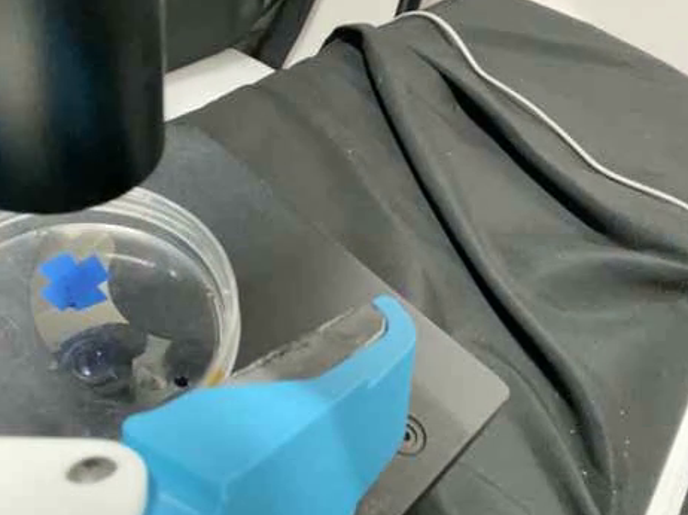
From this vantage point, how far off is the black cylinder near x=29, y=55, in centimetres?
10.3 cm

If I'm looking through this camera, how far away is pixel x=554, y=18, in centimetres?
83.1 cm

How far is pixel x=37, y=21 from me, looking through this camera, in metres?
0.100 m

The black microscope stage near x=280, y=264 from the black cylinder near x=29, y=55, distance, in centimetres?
13.5 cm

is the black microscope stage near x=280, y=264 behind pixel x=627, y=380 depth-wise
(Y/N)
N

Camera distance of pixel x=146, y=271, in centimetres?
20.8 cm

